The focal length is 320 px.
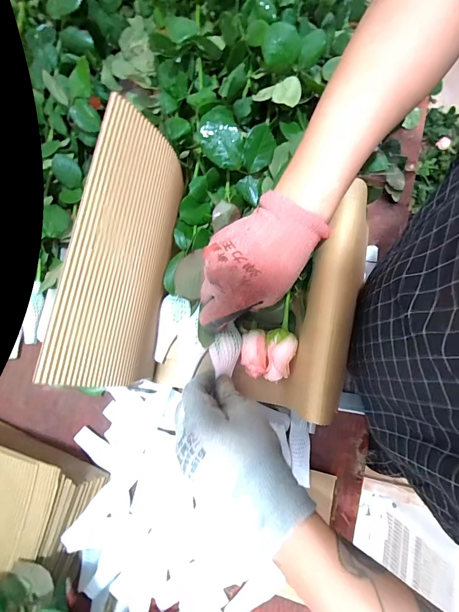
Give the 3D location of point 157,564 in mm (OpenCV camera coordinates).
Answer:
(-83, 295, 364)

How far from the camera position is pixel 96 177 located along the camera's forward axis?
10.18 inches

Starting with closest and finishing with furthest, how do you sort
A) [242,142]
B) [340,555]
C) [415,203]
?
[340,555], [242,142], [415,203]

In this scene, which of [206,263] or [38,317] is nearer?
[206,263]

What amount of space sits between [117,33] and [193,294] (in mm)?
486

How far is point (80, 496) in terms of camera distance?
1.140 feet

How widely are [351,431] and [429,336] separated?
0.256m

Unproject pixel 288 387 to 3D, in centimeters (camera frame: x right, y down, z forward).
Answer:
(5.6, 7.9, 30.7)

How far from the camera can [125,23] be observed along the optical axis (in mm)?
506

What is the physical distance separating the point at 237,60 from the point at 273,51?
10.0 centimetres

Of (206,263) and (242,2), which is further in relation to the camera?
(242,2)

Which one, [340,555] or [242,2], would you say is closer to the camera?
[340,555]

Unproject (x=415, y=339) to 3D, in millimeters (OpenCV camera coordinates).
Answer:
(123, 22, 210)

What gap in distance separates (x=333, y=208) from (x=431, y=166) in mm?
1452

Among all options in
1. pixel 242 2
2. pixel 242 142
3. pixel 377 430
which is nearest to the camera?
pixel 377 430

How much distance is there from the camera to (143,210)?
28.8cm

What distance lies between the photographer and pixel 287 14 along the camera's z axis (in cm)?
35.8

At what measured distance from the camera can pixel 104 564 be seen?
0.357m

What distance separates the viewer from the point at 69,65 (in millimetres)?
451

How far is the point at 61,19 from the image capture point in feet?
1.478

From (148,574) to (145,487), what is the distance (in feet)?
0.295

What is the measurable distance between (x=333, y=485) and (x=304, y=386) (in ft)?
0.608

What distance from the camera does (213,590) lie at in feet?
1.198
